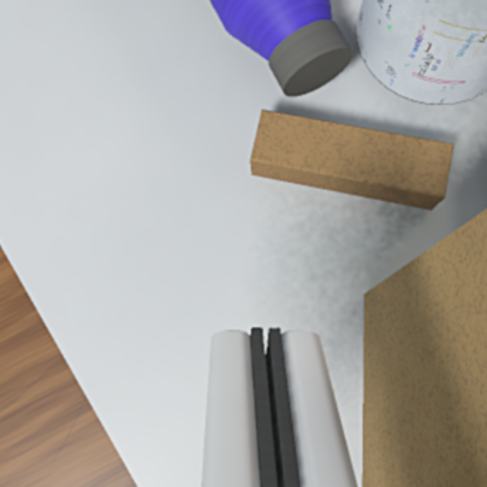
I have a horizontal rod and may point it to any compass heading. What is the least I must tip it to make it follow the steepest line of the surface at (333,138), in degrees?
0
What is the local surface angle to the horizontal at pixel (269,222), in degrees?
0
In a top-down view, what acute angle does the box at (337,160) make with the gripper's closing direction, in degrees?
13
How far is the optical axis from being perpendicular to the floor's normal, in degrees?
79
